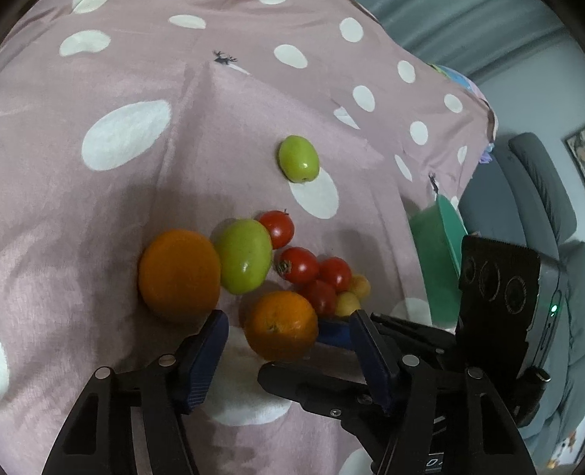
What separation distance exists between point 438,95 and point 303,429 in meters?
0.803

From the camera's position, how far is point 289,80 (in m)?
0.318

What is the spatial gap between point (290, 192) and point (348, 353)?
0.151 meters

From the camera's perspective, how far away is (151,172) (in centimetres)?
11.0

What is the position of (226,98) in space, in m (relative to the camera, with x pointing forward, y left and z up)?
(0.194, 0.062, 0.135)

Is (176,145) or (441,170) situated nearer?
(176,145)

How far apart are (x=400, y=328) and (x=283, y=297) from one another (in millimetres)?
92

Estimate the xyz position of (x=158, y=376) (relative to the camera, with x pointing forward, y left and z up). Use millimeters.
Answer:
(59, 44, -45)

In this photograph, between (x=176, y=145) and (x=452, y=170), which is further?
(x=452, y=170)

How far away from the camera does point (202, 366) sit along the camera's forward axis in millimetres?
74

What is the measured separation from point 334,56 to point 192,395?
0.569 meters

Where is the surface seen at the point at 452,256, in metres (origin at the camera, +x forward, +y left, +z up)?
(0.219, -0.177, -0.019)

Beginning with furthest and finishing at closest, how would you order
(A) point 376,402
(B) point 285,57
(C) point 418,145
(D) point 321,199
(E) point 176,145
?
(C) point 418,145
(B) point 285,57
(D) point 321,199
(E) point 176,145
(A) point 376,402

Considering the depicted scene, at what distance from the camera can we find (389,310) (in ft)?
0.749

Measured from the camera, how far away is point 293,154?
0.663 ft

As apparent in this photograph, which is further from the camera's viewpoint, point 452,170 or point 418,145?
point 452,170

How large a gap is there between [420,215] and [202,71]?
1.020 feet

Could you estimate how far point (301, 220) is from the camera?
0.211m

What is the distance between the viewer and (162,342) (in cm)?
9.8

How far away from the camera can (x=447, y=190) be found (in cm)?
62.3

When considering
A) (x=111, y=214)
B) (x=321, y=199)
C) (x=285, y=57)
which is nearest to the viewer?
(x=111, y=214)

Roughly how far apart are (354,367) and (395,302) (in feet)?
0.309

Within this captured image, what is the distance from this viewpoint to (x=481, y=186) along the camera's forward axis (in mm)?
683
